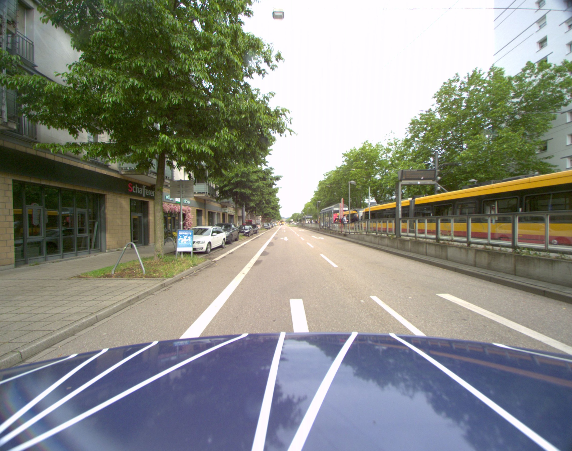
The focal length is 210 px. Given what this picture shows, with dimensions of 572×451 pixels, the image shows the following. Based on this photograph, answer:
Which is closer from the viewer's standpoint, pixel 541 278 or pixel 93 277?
pixel 541 278

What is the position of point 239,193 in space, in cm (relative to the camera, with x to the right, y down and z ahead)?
(-490, -336, 2223)

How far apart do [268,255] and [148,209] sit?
911cm

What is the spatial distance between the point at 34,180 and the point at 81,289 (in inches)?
213

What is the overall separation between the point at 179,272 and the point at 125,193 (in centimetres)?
807

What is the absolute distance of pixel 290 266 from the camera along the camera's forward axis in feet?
27.5

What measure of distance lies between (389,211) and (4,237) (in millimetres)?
25535

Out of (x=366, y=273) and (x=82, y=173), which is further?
(x=82, y=173)

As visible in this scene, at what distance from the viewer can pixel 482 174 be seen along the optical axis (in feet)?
85.3

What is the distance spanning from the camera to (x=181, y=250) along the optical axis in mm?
8563

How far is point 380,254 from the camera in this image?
10150 mm

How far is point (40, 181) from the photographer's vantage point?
7.63m

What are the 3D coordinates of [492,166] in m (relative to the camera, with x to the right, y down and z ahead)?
(25.04, -7.15, 26.25)

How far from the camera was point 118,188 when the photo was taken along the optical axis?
1118 cm

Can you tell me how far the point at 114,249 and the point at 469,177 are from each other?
132ft

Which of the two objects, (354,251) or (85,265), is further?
(354,251)

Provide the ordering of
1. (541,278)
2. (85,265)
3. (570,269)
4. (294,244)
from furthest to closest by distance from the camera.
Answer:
(294,244) > (85,265) > (541,278) > (570,269)

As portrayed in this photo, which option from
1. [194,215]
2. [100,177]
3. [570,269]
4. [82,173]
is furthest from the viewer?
[194,215]

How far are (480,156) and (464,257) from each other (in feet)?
88.3

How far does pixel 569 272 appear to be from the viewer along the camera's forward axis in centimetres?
398

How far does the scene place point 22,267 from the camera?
24.5 ft

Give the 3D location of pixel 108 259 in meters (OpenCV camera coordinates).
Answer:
(-7.98, 1.55, 9.40)

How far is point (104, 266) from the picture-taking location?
8.07 metres
